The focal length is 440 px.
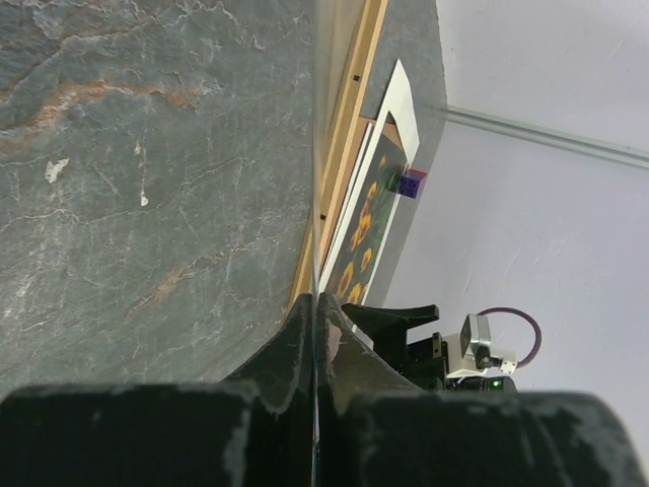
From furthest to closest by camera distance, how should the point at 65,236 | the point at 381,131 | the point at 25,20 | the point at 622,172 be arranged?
the point at 622,172, the point at 381,131, the point at 65,236, the point at 25,20

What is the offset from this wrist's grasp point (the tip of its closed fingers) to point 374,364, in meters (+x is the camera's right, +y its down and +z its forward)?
(0.013, 0.004, -0.066)

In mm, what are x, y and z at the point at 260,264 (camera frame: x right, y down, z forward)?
(-50, 16, 337)

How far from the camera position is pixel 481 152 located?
1.021 m

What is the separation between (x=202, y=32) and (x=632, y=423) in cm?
111.5

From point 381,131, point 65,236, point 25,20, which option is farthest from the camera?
point 381,131

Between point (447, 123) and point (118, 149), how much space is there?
0.977 metres

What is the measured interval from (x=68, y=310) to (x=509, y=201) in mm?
983

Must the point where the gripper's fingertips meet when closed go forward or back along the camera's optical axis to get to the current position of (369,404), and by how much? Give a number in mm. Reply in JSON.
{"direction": "back", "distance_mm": 116}

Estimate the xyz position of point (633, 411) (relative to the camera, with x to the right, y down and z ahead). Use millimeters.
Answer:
(651, 354, 918)

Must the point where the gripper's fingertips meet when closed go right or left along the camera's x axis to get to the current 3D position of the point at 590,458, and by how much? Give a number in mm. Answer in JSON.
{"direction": "right", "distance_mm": 21}

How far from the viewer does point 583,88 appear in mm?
728

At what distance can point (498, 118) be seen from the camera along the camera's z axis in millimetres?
982

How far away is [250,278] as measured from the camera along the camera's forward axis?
0.330m

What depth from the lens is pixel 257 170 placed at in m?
0.286

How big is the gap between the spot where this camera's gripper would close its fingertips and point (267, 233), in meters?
0.186

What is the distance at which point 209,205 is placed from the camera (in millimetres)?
248

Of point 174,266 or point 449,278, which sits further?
point 449,278

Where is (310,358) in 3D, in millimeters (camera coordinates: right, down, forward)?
(-3, 23, 88)

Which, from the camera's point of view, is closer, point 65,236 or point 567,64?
point 65,236

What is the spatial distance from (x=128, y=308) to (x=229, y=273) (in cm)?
9.0

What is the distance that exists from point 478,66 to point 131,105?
73.8cm

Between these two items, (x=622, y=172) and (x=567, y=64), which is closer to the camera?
(x=567, y=64)

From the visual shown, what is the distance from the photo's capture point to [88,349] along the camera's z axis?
197 mm

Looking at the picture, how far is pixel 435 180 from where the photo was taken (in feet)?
3.440

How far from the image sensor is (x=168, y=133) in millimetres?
200

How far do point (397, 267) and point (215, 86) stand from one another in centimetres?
86.1
